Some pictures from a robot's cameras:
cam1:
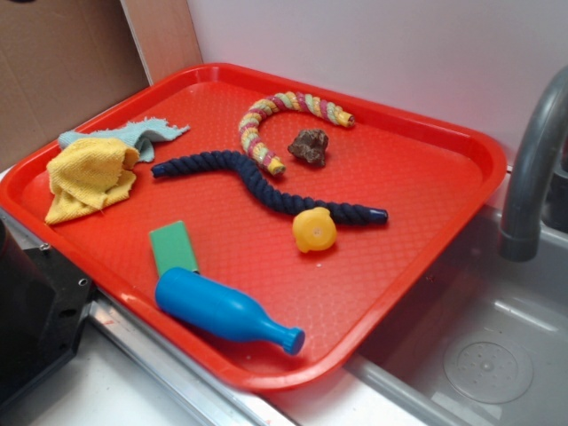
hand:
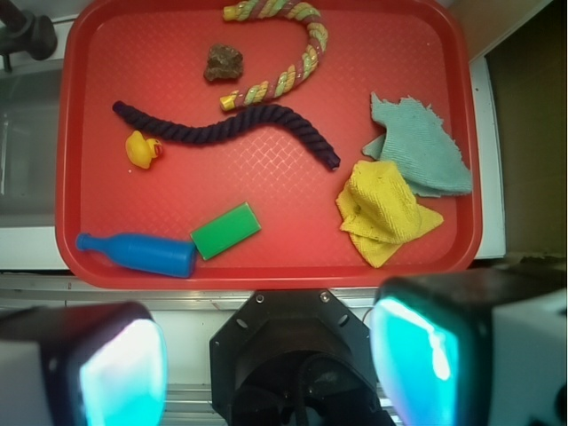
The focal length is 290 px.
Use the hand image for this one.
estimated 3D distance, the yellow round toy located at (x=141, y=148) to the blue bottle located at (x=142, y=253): 9.5 centimetres
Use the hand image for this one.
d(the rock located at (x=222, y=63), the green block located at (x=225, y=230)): 15.9 centimetres
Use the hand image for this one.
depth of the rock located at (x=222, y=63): 27.4 centimetres
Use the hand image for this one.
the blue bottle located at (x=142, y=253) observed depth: 25.2 centimetres
